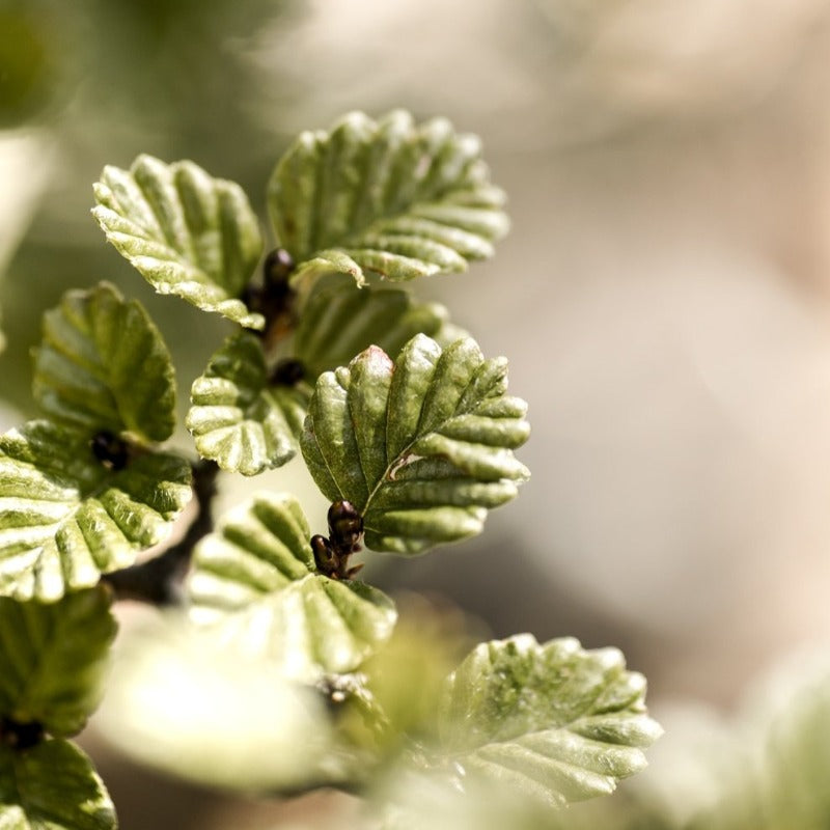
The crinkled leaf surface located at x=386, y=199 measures one centimetre across.
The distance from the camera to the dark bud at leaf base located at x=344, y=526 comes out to nine centimetres.
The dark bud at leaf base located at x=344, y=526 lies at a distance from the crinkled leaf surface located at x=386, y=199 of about three centimetres.
